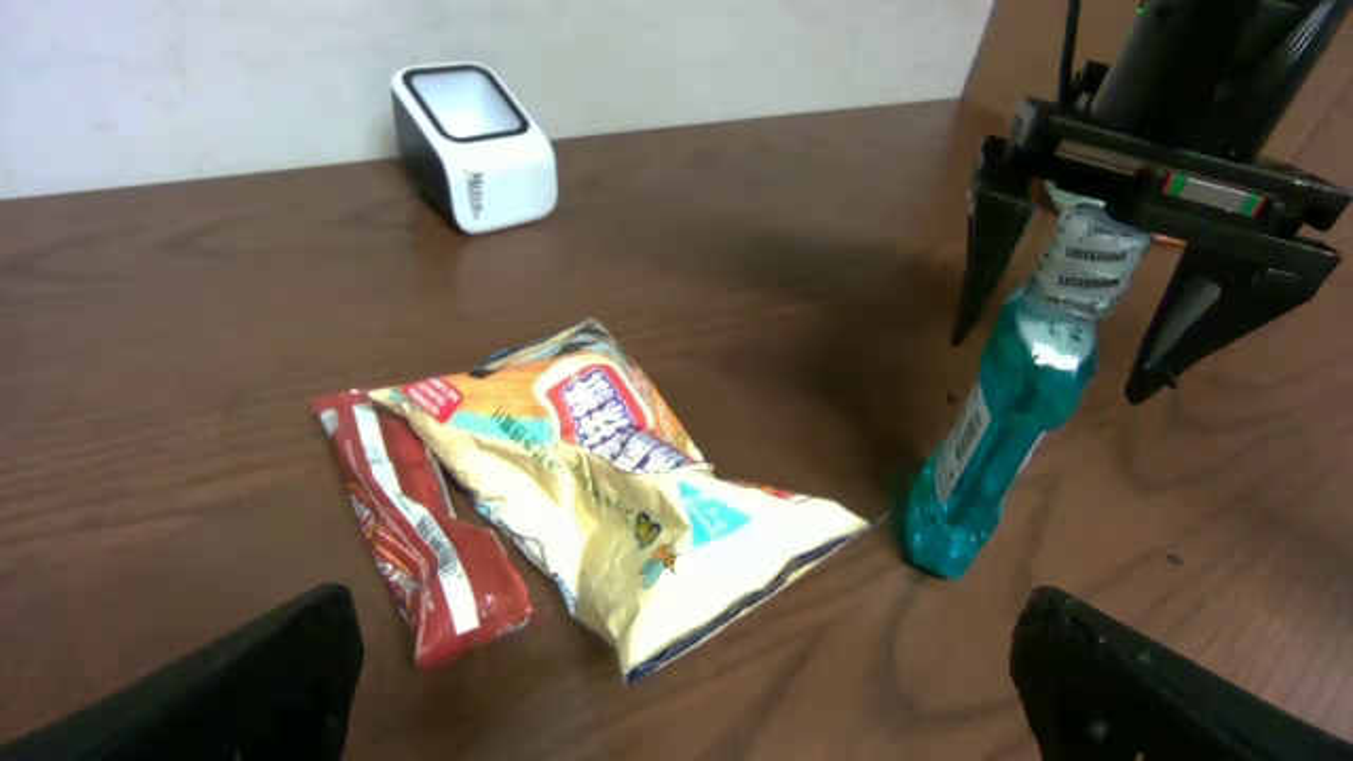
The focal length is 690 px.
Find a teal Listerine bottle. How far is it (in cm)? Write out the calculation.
Location: (1036, 370)
Endpoints: (980, 371), (1065, 417)
Size in pixels = sqrt((1065 - 980)^2 + (417 - 371)^2) = 97 px
Physical size: about 3.6 cm
Distance from the camera = focal length * physical size / size in pixels = 690 * 3.6 / 97 = 25.6 cm
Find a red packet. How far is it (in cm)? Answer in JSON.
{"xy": [438, 557], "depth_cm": 26.5}
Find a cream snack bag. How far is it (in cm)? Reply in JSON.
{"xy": [669, 546], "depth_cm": 24.4}
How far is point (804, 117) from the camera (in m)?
0.859
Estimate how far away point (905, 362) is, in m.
0.469
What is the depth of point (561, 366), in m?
0.315
